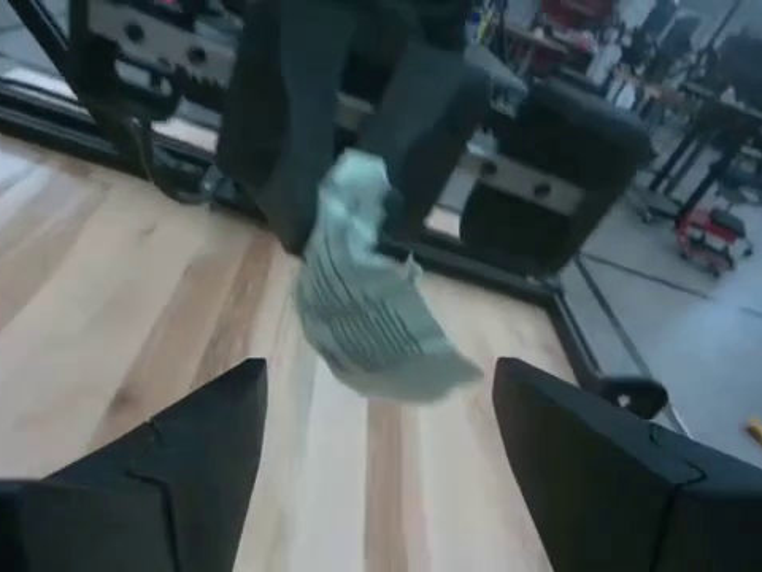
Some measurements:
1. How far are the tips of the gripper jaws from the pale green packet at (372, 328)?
about 1 centimeter
